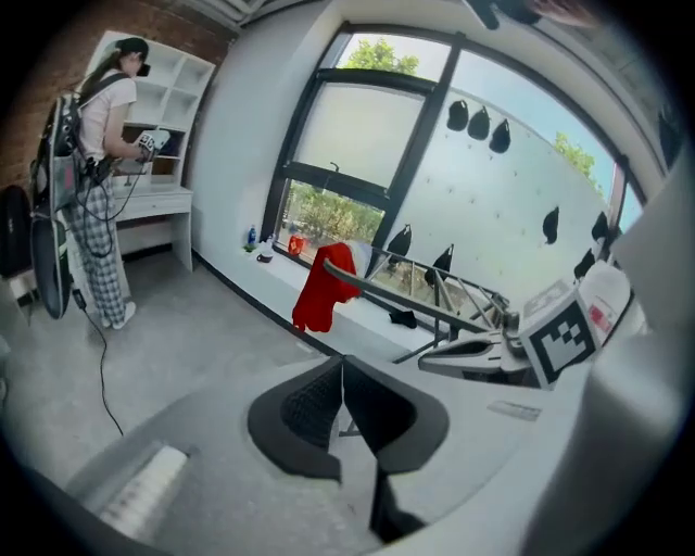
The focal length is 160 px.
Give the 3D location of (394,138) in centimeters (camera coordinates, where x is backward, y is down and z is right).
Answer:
(-81.1, -85.5, 32.2)

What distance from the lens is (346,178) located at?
95.9 centimetres

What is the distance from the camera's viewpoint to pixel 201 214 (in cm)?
119.5

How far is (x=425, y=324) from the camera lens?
1.08 m

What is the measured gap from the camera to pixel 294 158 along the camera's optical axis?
1.07 metres

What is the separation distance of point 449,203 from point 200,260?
2196mm

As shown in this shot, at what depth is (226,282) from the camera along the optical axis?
1.29 metres

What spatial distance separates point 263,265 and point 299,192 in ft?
2.10

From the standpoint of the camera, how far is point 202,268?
134.3 centimetres

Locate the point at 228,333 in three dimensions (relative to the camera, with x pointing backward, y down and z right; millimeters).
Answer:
(-941, 386, -765)

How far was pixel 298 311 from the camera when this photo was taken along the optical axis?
1.955 feet

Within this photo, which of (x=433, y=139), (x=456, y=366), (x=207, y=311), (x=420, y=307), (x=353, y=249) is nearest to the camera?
(x=456, y=366)

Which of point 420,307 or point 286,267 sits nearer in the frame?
point 420,307

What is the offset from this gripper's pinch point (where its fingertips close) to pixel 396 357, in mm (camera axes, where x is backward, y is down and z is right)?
(-793, 438, 319)

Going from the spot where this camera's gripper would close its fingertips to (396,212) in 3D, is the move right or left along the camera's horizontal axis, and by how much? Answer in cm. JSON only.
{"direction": "right", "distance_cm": 31.1}

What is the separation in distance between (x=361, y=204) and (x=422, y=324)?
0.95 meters

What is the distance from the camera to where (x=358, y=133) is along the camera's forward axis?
0.87 meters

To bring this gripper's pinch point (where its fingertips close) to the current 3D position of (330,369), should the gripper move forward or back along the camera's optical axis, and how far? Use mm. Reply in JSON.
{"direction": "back", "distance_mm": 22}

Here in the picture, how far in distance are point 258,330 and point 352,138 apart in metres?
1.47

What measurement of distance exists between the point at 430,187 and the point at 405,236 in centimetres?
34.9

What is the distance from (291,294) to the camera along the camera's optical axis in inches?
40.89

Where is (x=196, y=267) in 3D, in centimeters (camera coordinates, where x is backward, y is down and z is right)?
(-131.2, -8.9, -145.7)

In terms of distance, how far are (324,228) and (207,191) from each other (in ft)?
3.59

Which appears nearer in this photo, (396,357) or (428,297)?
(396,357)

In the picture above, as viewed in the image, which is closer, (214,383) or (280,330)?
(214,383)

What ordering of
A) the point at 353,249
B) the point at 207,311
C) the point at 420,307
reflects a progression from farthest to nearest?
the point at 207,311, the point at 353,249, the point at 420,307

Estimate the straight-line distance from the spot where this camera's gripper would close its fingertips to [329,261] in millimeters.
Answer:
345
